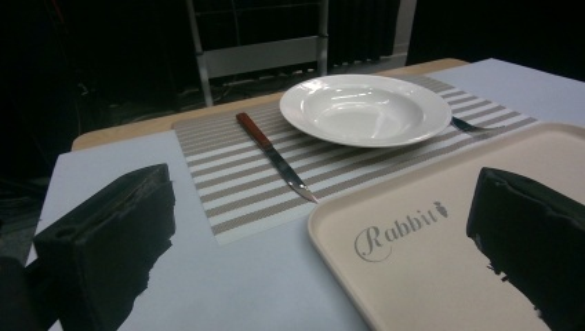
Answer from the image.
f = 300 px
(1) What is the distance between the camera and the spot at pixel (x=491, y=166)?
Solution: 322 mm
(2) whats closer to the camera the spot at pixel (x=240, y=111) or the spot at pixel (x=138, y=101)
Solution: the spot at pixel (x=240, y=111)
(3) Range to the spot at pixel (x=439, y=184)?
Solution: 300 mm
(4) Determine whether the spot at pixel (x=326, y=138) is positioned at a distance of less than 100 mm from the camera. True or false?
Solution: false
(5) Estimate the true distance between the spot at pixel (x=73, y=157) and the spot at pixel (x=246, y=90).
Solution: 1909 mm
(6) What's the camera depth reading for the spot at pixel (x=73, y=157)?
Solution: 365 mm
(7) Find the distance between the spot at pixel (x=246, y=90) and the camera.
Solution: 2193 mm
